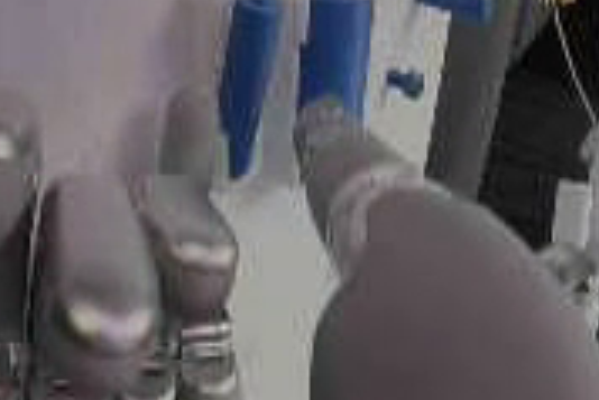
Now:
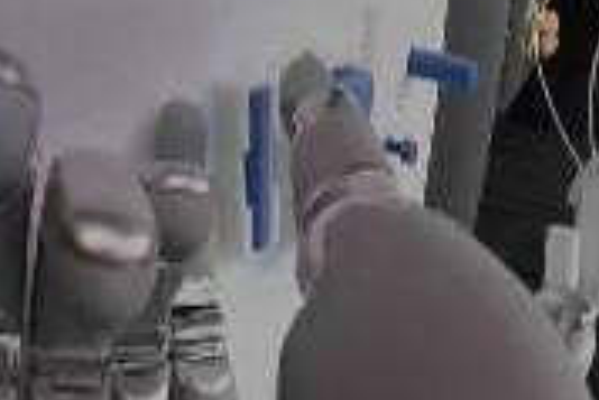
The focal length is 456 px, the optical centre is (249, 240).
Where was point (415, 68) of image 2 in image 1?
out of view
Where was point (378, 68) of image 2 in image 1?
out of view
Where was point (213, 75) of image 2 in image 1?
out of view
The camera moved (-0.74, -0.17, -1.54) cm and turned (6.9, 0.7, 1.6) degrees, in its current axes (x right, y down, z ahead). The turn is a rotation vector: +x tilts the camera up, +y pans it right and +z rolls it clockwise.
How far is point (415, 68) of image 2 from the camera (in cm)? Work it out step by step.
Same point in image 1: out of view, so can't triangulate
Estimated depth ≈ 27.3 cm
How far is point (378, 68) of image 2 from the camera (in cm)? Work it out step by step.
Same point in image 1: out of view, so can't triangulate
Estimated depth ≈ 24.9 cm
